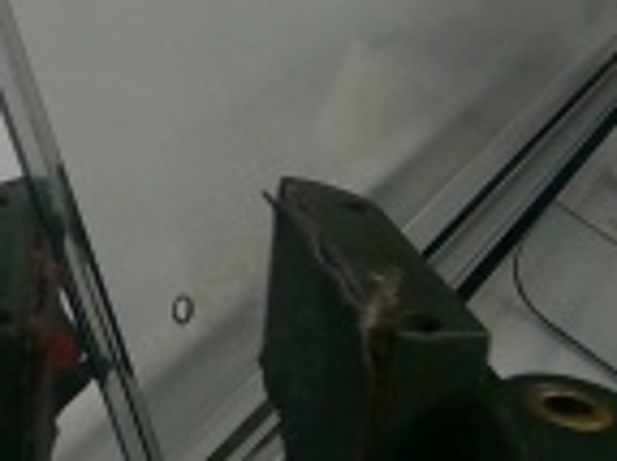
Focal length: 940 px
the depth at the spot at (x=174, y=458) (inches)? Return JSON. -> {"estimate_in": 3.8}
how far between the spot at (x=524, y=407) and the spot at (x=502, y=325)
Measure in inches. Return JSON. -> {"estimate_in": 5.1}
Quick one: depth of the spot at (x=377, y=303) (inches)? Return JSON. -> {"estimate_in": 3.1}
What distance separates the spot at (x=429, y=372) from the spot at (x=498, y=394) (inches)? Return JSON. -> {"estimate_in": 0.2}
